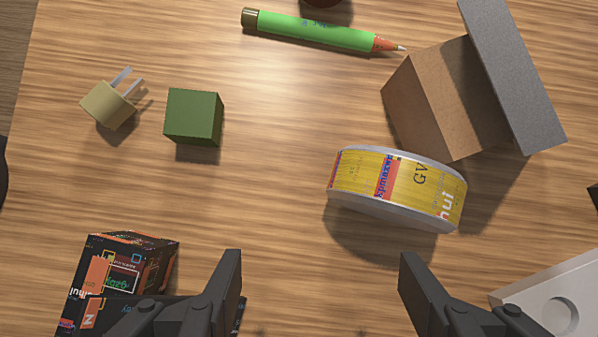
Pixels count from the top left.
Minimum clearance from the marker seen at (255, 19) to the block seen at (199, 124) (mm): 63 mm
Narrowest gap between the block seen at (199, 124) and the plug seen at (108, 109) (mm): 23 mm
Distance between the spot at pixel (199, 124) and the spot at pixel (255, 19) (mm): 95 mm
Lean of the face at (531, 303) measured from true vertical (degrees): 90°
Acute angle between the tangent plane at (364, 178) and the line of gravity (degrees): 51°
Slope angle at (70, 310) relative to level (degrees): 0°
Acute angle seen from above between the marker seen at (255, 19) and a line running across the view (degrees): 11°
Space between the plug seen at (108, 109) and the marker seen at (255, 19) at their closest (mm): 84 mm
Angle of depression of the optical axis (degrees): 82°
